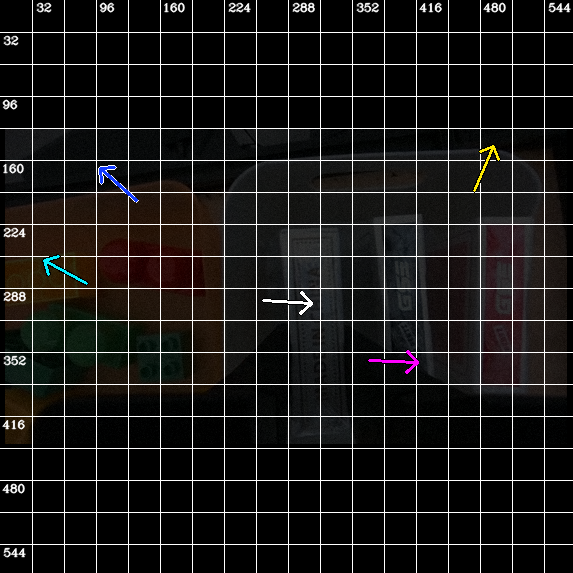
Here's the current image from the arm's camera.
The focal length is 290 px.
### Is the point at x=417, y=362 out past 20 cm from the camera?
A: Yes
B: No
B

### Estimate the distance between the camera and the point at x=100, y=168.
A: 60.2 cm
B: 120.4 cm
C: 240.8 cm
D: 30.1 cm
A

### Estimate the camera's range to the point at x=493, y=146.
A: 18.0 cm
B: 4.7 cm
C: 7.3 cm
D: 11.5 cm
A

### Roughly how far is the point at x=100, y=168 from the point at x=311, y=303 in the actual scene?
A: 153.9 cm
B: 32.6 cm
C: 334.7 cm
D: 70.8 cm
D

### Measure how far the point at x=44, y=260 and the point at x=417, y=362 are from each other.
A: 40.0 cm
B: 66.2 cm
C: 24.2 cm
C

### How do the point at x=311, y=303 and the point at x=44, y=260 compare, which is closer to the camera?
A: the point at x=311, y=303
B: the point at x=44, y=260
A

